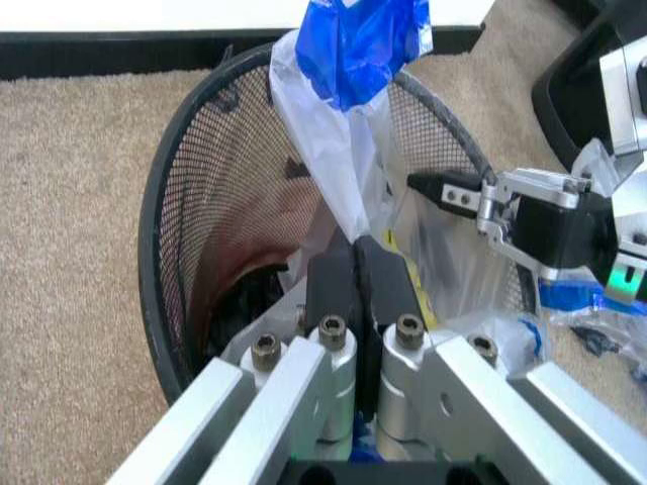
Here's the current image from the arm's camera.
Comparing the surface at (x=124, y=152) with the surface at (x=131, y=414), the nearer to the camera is the surface at (x=131, y=414).
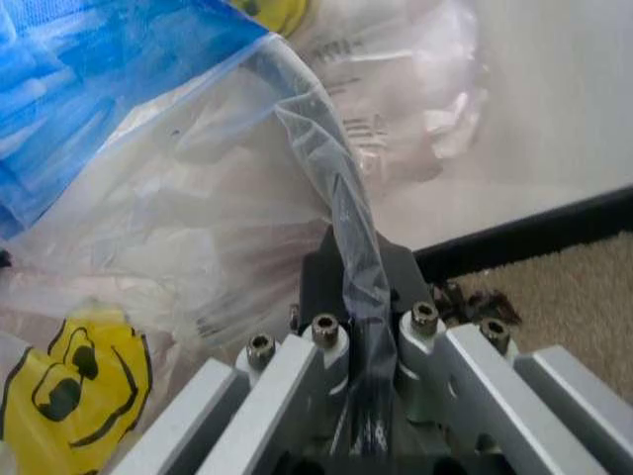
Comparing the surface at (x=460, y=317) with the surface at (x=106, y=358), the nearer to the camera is the surface at (x=106, y=358).
